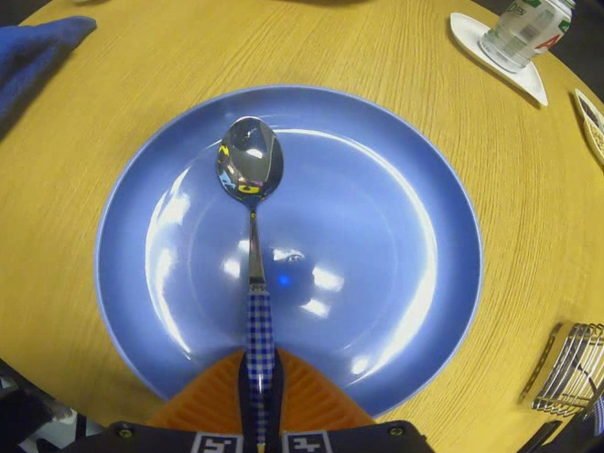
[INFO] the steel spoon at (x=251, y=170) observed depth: 143mm
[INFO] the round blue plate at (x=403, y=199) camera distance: 165mm
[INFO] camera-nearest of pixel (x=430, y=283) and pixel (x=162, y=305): pixel (x=162, y=305)
